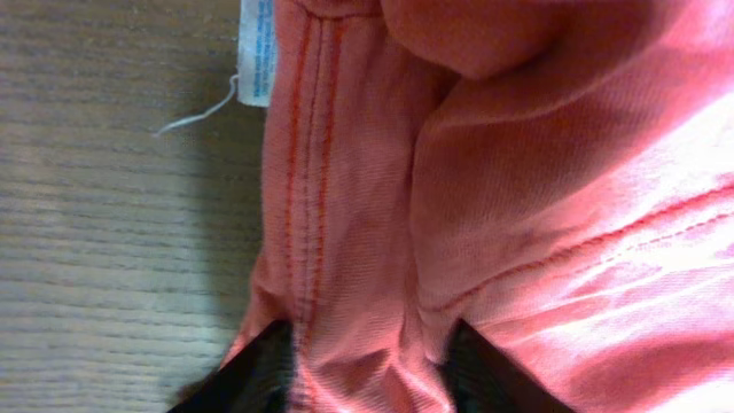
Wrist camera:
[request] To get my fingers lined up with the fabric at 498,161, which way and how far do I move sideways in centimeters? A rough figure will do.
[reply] 3 centimetres right
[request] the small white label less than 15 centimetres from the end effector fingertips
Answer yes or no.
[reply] yes
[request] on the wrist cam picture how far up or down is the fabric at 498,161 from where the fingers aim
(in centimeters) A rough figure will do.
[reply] 5 centimetres up
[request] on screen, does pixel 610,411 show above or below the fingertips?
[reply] below
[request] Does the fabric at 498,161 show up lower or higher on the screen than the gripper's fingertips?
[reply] higher
